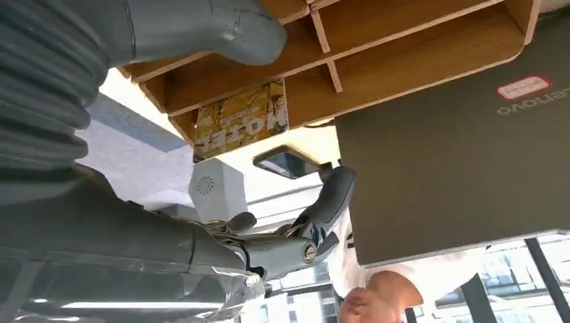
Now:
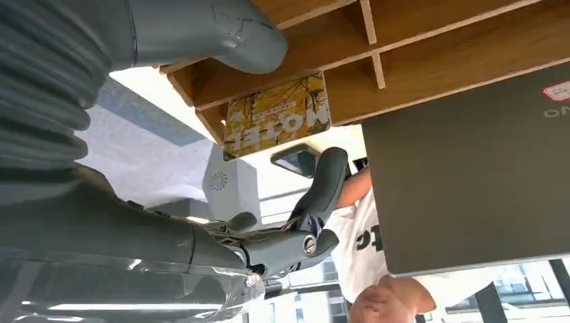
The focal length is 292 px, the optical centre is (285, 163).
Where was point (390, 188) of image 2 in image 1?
[360, 184]
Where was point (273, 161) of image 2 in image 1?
[255, 164]
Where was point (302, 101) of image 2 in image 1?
[263, 106]
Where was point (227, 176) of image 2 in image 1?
[213, 180]
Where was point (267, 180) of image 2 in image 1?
[254, 183]
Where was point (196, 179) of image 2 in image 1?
[182, 184]
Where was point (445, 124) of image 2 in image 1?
[411, 123]
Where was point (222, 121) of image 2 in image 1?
[195, 126]
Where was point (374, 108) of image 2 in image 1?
[332, 110]
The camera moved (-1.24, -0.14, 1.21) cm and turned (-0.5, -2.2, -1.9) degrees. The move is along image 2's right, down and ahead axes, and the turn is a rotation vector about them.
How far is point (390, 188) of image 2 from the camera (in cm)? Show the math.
Match in image 1: (360, 184)
Lens distortion: small
Corrected for the turn = (360, 184) rotated by (0.5, 2.2, 1.9) degrees = (371, 184)
Shift in x = 371 - 390 = -19 px
Pixels from centre = 371 - 285 = 86 px
Depth = (focal length · move right - pixels from centre · move ahead) / shift = (292 · (-1.24) - 86 · 1.21) / (-19) = (-362.08 - 104.06) / (-19) = -466.14 / (-19) = 24.5 cm
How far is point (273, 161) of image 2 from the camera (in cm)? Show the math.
Match in image 1: (255, 164)
Lens distortion: small
Corrected for the turn = (255, 164) rotated by (0.5, 2.2, 1.9) degrees = (266, 161)
Shift in x = 266 - 273 = -7 px, too small to triangulate
Depth by eye ≈ 54.3 cm
